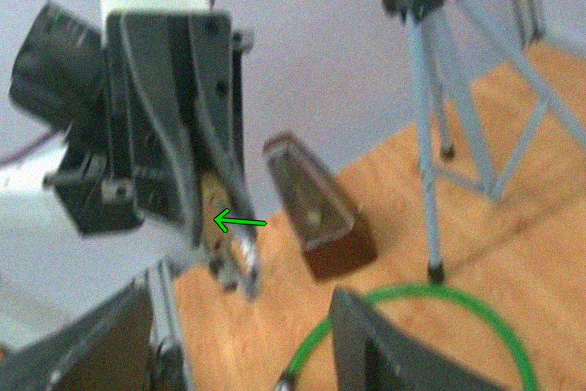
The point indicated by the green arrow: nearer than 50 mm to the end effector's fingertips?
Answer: No
